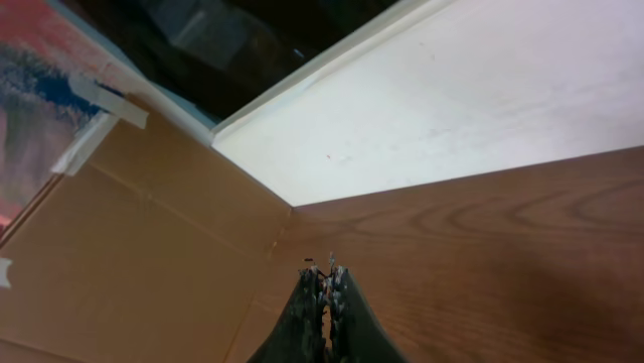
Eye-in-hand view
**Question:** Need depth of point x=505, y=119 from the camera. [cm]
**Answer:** about 54.9 cm

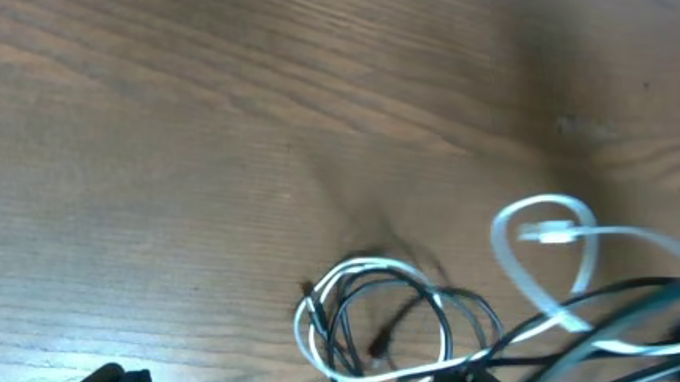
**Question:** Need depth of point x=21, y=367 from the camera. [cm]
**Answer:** about 28.6 cm

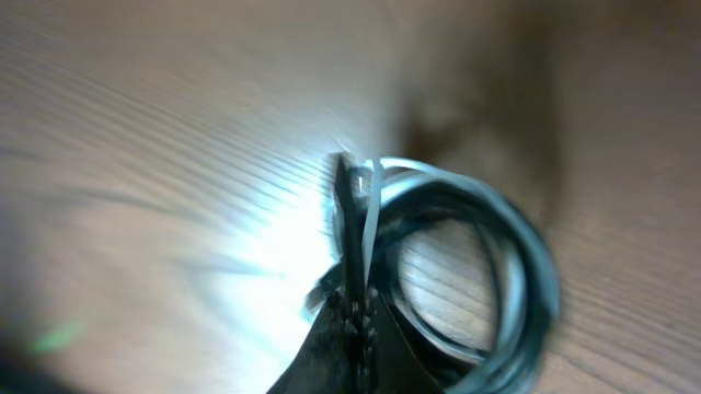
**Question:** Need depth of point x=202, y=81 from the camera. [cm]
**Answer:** about 19.9 cm

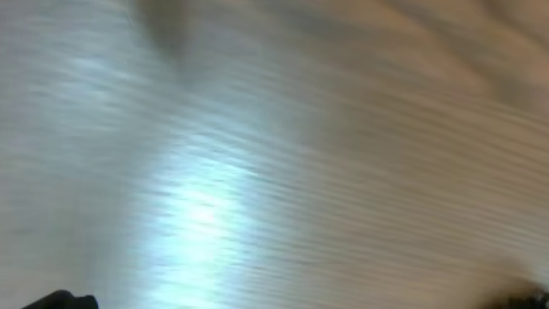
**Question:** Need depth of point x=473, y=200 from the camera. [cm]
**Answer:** about 18.7 cm

